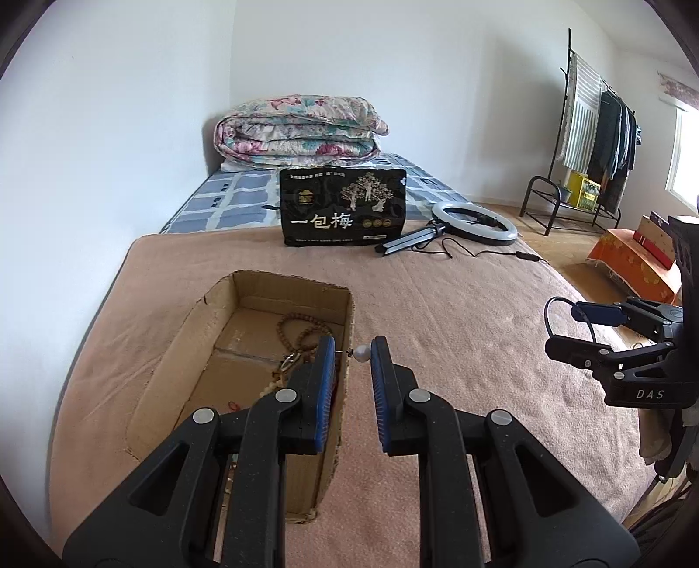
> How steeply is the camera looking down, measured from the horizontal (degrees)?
38°
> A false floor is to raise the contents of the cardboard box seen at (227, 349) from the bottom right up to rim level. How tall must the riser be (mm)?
54 millimetres
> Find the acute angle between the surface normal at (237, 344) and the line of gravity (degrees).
2°
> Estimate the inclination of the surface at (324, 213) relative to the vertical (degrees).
22°
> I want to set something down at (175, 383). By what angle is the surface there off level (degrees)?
79°
